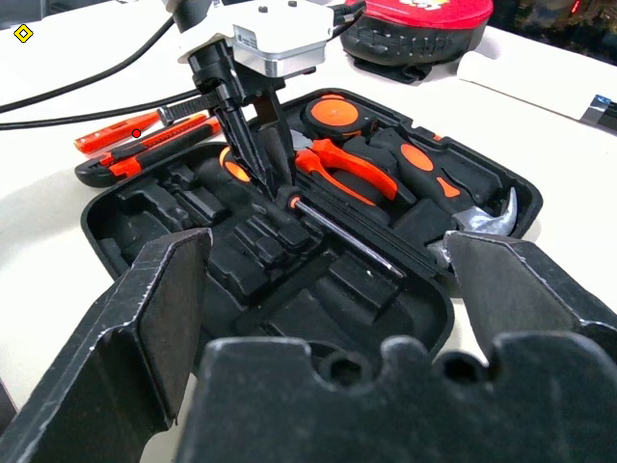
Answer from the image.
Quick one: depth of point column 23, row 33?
54.1 centimetres
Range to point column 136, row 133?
38.3 centimetres
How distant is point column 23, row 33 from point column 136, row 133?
33.5 centimetres
